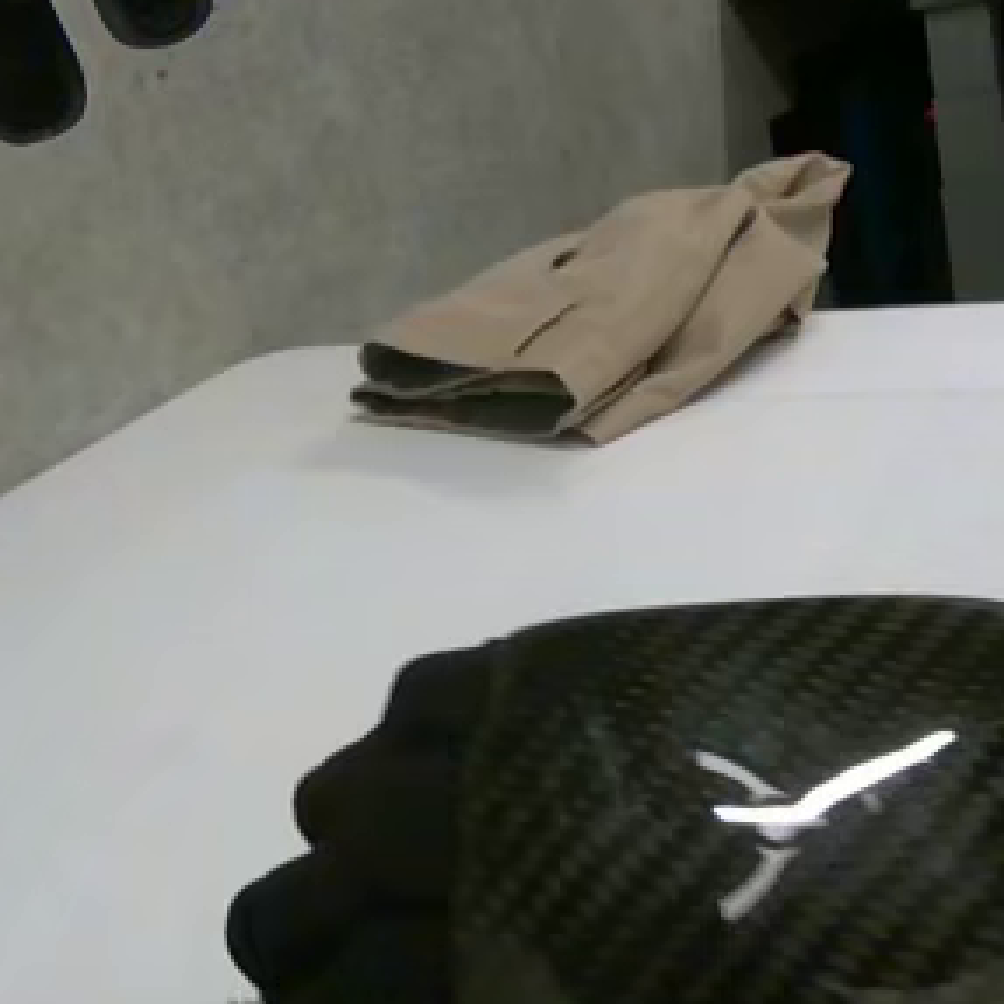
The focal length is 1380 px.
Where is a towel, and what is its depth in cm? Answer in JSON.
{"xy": [603, 327], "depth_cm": 67.7}
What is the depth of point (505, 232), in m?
1.319
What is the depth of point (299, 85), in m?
1.070
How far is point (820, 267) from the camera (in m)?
0.727
